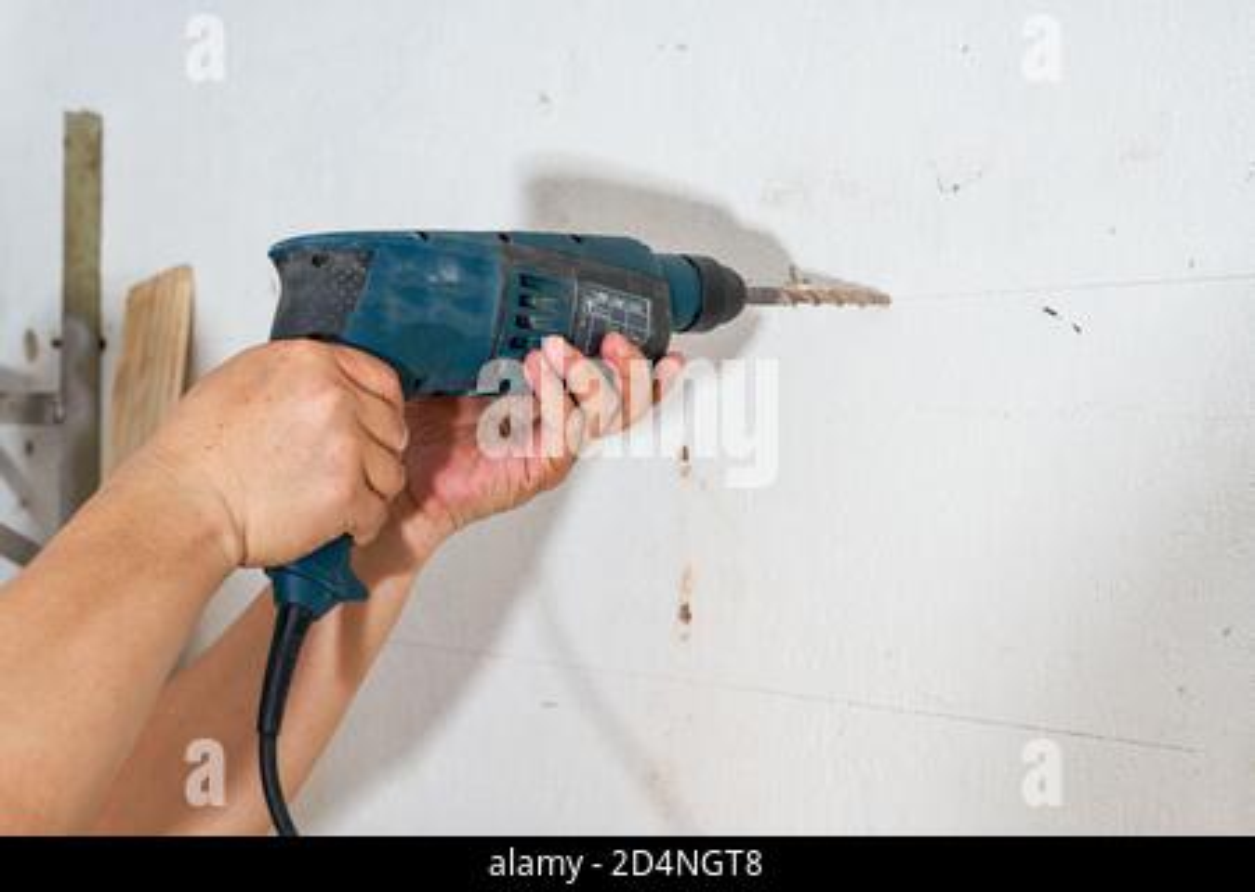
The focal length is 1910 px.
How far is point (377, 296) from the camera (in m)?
0.93
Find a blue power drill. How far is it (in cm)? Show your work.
Pixel: (458, 344)
Edge pixels: (257, 728), (575, 238)
Size in the image = √((575 − 257)² + (728 − 238)²) = 584 px
Real size ≈ 29.2 cm
Distance = focal length × real size ÷ size in the image = 1910 × 29.2 ÷ 584 = 95.5 cm
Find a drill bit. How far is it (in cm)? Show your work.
Pixel: (818, 294)
Edge pixels: (748, 291), (891, 299)
Size in the image = √((891 − 748)² + (299 − 291)²) = 143 px
Real size ≈ 7.7 cm
Distance = focal length × real size ÷ size in the image = 1910 × 7.7 ÷ 143 = 102.8 cm
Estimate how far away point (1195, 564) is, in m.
0.93
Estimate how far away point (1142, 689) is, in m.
0.95
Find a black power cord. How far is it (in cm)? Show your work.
Pixel: (277, 706)
Edge pixels: (280, 834), (285, 606)
Size in the image = √((285 − 280)² + (834 − 606)²) = 228 px
Real size ≈ 11.5 cm
Distance = focal length × real size ÷ size in the image = 1910 × 11.5 ÷ 228 = 96.3 cm
